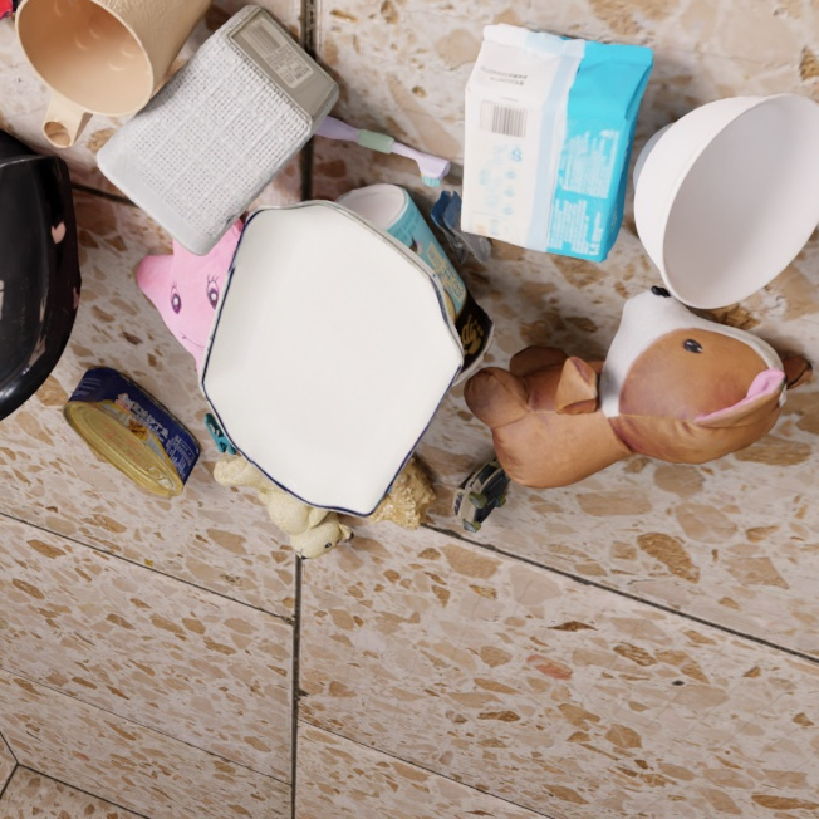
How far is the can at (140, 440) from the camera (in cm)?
111.6
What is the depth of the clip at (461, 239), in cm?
75.5
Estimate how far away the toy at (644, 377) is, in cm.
74.6
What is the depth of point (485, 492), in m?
0.956
